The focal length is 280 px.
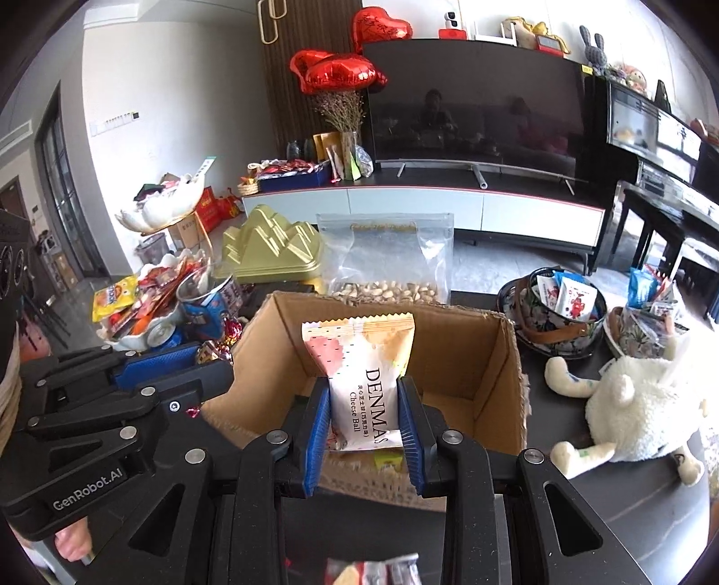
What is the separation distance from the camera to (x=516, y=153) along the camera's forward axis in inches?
44.86

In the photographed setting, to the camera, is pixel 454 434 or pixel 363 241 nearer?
pixel 454 434

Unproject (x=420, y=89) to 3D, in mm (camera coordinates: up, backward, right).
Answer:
(1109, -1050, 288)

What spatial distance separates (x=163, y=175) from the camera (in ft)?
5.501

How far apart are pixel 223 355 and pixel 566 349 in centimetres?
42.5

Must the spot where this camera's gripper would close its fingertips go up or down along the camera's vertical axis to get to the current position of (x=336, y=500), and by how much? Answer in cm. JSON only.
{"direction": "down", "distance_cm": 16.9}

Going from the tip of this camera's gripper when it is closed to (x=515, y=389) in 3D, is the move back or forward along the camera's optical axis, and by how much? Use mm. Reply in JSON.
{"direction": "forward", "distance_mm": 43}

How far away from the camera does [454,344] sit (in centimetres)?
25.6

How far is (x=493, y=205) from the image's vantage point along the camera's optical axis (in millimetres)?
1101

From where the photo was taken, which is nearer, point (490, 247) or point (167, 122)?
point (490, 247)

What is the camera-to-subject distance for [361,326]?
123 millimetres

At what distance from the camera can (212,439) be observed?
1.012 feet

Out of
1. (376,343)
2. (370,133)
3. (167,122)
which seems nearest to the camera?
(376,343)

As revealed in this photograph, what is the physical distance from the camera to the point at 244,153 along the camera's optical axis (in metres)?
2.616

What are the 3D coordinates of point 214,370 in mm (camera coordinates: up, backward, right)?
(-29, -119, -73)

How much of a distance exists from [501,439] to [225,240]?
49.2 centimetres

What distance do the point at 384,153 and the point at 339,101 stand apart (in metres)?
0.384

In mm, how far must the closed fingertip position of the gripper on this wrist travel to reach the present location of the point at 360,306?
135

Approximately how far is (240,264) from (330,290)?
16.1 cm

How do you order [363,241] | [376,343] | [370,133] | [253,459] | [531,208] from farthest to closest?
[370,133] → [531,208] → [363,241] → [376,343] → [253,459]

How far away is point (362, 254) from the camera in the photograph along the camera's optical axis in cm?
40.8

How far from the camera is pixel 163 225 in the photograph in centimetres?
38.1

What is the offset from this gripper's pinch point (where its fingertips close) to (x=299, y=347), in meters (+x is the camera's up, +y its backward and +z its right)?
(-0.009, -0.200, -0.079)

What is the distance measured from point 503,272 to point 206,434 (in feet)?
4.315

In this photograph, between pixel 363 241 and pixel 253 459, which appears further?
pixel 363 241

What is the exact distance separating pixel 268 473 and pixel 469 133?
156.2 centimetres

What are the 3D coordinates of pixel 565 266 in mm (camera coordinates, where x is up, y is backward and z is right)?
(238, -1201, 1097)
